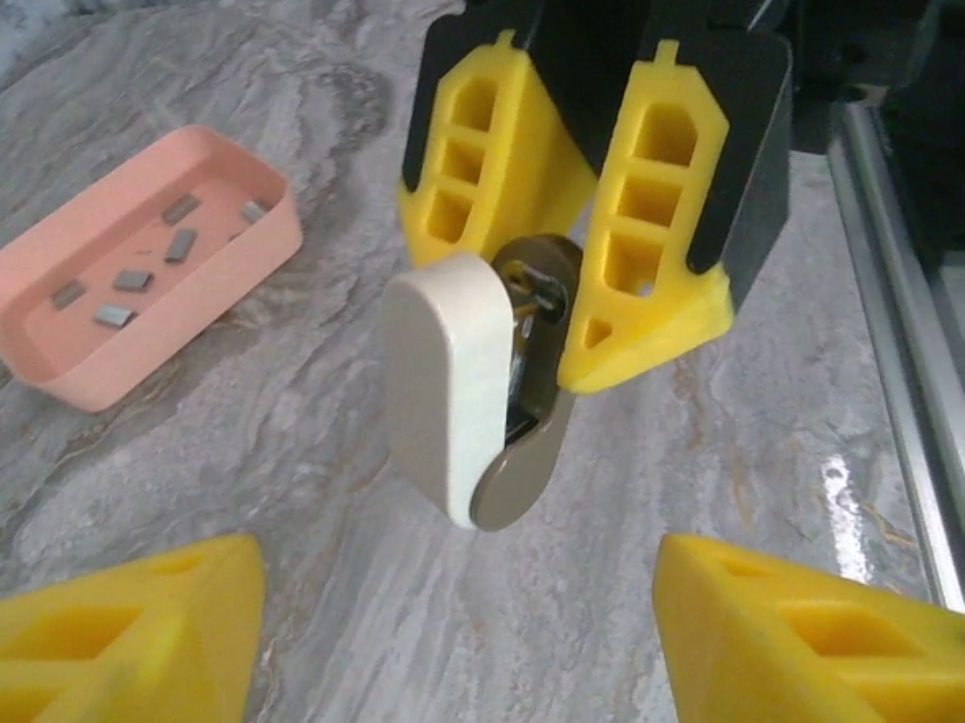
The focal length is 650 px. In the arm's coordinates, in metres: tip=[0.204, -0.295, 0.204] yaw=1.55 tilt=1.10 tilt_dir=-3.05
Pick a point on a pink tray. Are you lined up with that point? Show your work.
Pink tray: pixel (187, 331)
Going straight down, the gripper lands at: (562, 719)
Error right in the image ≈ -0.195 m
Error up in the image ≈ 0.194 m
Image right, in the arm's axes = (cos(yaw), sin(yaw)) = (cos(1.55), sin(1.55)) = (0.021, 1.000)
Image up, in the arm's axes = (-sin(yaw), cos(yaw)) = (-1.000, 0.021)
Move = error right × image right + error up × image up = -0.195 × (0.021, 1.000) + 0.194 × (-1.000, 0.021) = (-0.198, -0.191) m
New position = tip + move = (0.204, -0.295) + (-0.198, -0.191) = (0.006, -0.486) m
Length of the move = √((-0.198)² + (-0.191)²) = 0.275 m
Lined up (within 0.02 m)? 0.275 ≥ 0.02, so no
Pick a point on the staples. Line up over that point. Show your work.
Staples: pixel (131, 279)
Going straight down, the gripper lands at: (562, 719)
Error right in the image ≈ -0.249 m
Error up in the image ≈ 0.245 m
Image right, in the arm's axes = (cos(yaw), sin(yaw)) = (cos(1.55), sin(1.55)) = (0.021, 1.000)
Image up, in the arm's axes = (-sin(yaw), cos(yaw)) = (-1.000, 0.021)
Move = error right × image right + error up × image up = -0.249 × (0.021, 1.000) + 0.245 × (-1.000, 0.021) = (-0.250, -0.244) m
New position = tip + move = (0.204, -0.295) + (-0.250, -0.244) = (-0.046, -0.539) m
Length of the move = √((-0.250)² + (-0.244)²) = 0.349 m
Already lined up (within 0.02 m)? 0.349 ≥ 0.02, so no
